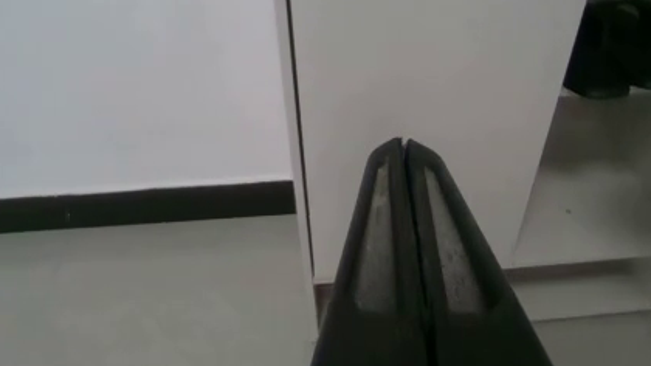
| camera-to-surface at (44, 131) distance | 81.1 cm |
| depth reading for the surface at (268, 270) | 84.2 cm |
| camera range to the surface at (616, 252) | 66.0 cm |
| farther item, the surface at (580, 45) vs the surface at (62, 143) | the surface at (62, 143) |
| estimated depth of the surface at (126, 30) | 71.7 cm |
